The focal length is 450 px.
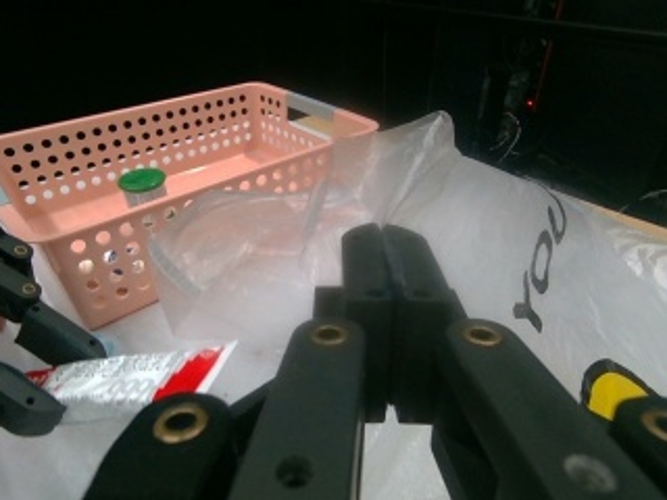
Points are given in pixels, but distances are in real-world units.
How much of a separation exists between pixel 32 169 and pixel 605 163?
1.761 metres

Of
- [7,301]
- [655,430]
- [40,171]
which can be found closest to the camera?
[655,430]

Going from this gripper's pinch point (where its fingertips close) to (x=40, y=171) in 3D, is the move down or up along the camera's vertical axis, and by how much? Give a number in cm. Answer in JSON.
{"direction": "up", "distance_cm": 7.9}

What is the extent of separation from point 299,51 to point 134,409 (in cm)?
145.2

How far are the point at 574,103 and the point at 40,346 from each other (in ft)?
6.275

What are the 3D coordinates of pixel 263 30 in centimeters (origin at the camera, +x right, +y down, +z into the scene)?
(-20.3, -64.3, 132.4)

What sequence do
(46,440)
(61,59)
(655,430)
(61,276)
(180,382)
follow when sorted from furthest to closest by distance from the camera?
(61,59) → (61,276) → (46,440) → (180,382) → (655,430)

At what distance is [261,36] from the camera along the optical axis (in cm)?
132.8

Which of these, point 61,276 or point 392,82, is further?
point 392,82

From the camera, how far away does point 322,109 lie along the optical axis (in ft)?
1.504

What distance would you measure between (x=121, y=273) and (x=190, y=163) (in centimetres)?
24.2

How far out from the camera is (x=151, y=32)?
110.2 centimetres

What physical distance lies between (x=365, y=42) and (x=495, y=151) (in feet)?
2.379

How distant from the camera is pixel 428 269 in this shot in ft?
0.292

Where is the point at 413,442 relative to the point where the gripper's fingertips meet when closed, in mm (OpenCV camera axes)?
(31, 94, 122)

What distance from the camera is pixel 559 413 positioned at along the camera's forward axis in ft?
0.178

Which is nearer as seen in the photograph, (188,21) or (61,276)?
(61,276)

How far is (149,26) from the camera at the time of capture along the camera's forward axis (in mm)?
1091

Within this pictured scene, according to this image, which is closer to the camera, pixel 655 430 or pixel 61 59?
pixel 655 430

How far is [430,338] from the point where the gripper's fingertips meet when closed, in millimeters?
36

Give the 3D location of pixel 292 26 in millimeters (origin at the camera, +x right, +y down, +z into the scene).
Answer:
(-124, -688, 1388)

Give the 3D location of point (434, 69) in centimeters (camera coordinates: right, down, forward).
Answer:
(34.7, -61.7, 153.9)

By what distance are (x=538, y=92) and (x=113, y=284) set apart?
1.912 metres

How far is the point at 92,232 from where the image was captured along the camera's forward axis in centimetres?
27.8

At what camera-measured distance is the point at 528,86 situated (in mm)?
1809

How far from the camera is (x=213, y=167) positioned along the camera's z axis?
52.8 cm

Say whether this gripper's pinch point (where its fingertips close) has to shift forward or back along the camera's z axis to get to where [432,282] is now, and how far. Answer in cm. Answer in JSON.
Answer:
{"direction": "back", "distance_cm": 2.8}
